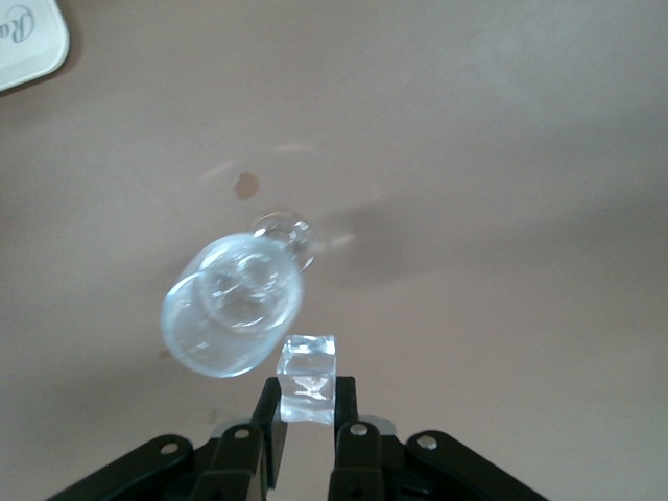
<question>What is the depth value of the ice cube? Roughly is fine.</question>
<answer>151 millimeters</answer>
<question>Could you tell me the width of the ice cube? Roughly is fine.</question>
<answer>21 millimeters</answer>
